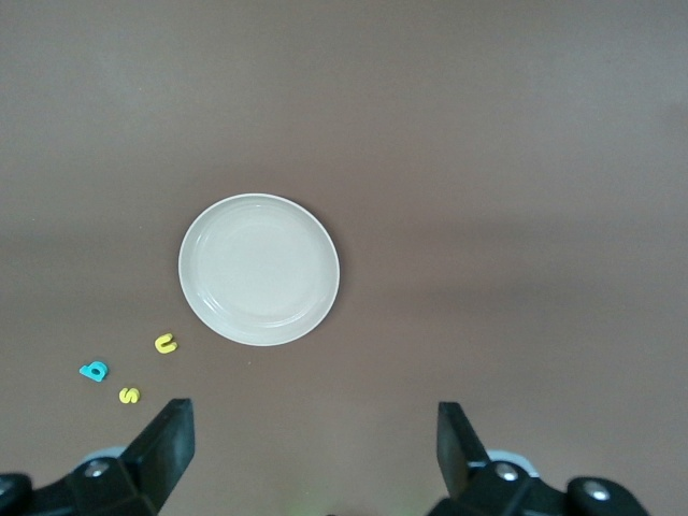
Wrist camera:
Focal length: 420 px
Operator: what is distance of pixel (352, 474) to the camera
No need to be exact. Write numbers in words.
Robot: Sixty-three centimetres.
Operator: Are the camera and pixel (34, 70) separated by more than 20 centimetres? Write 1 for yes and 0 for no.
Robot: 1
Operator: How much farther away does pixel (152, 400) sit than pixel (532, 481)? No need to be exact. Write numbers in words.
Robot: Forty-nine centimetres.
Operator: In this photo, does pixel (75, 318) lie less than 100 centimetres from the point the shot was taken from? Write 1 for yes and 0 for no.
Robot: 1
Operator: Pixel (519, 145) is how far from the camera? No need to be exact. Write numbers in words.
Robot: Fifty centimetres.
Operator: How far off is pixel (339, 69) from whoever took this picture? No need to be exact. Write numbers in words.
Robot: Forty-seven centimetres.
